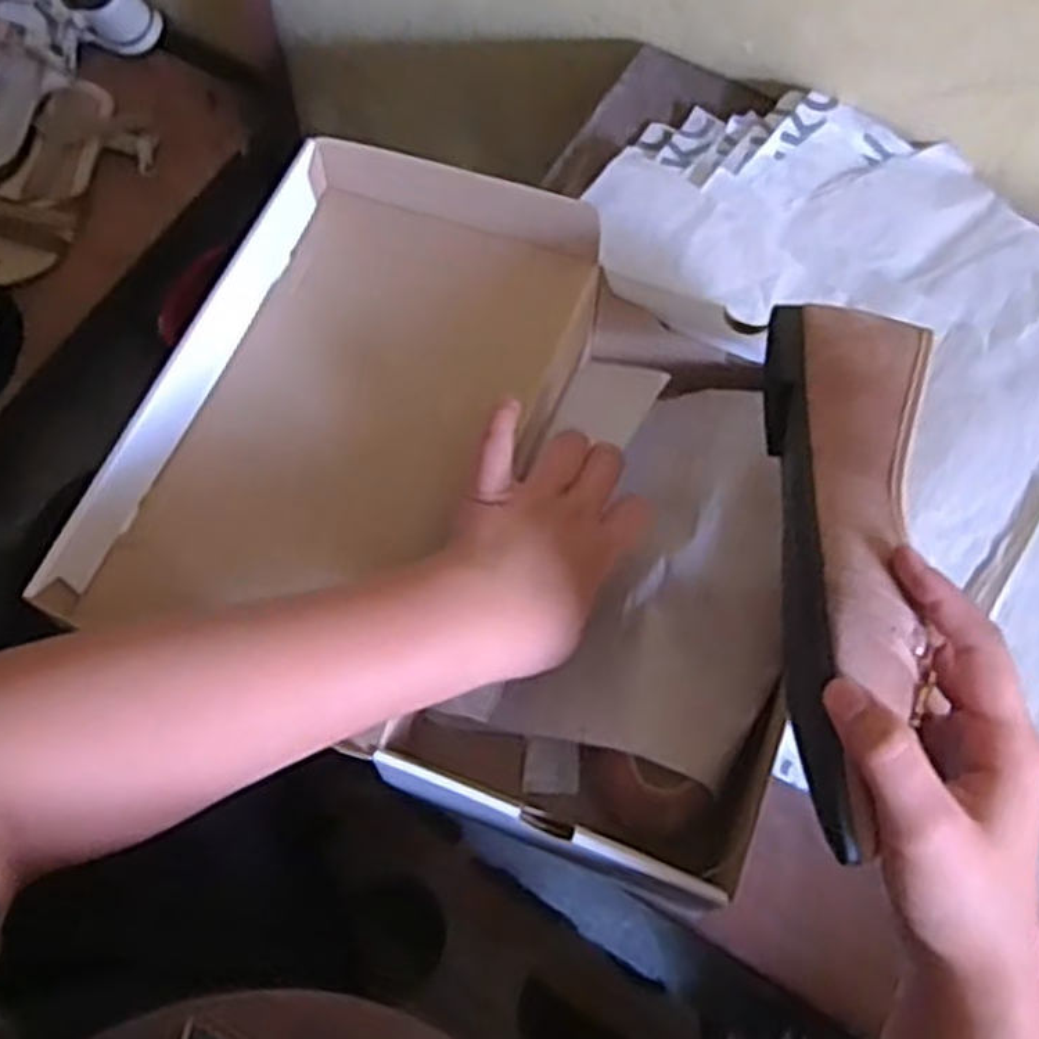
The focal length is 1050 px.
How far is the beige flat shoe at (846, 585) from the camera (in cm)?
41.1
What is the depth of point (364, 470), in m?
0.491
